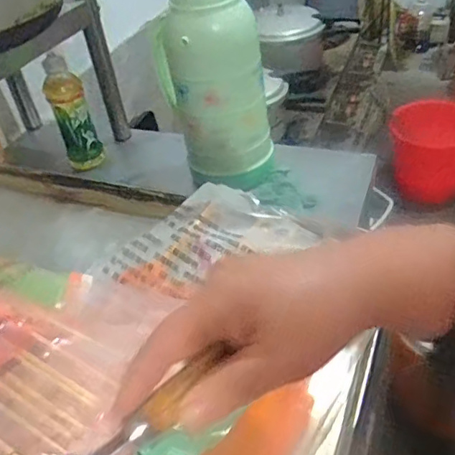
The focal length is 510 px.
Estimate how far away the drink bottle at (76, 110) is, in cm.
96.9
